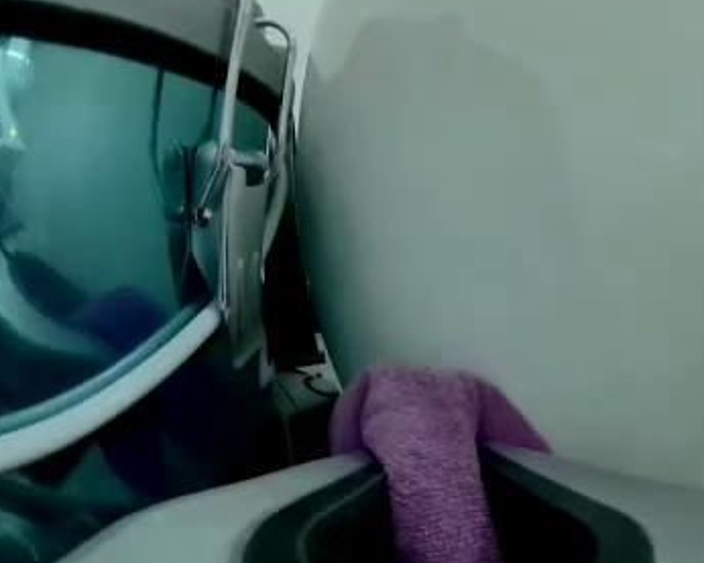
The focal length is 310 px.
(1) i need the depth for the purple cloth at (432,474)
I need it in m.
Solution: The depth is 0.079 meters.
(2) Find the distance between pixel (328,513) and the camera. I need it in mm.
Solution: I'd say 66 millimeters.
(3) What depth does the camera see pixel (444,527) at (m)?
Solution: Close to 0.070 meters.
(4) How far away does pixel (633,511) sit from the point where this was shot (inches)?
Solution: Somewhere near 1.5 inches.
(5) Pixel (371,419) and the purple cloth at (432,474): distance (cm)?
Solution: Straight line: 2.8 centimeters.
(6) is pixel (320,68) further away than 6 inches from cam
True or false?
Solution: true
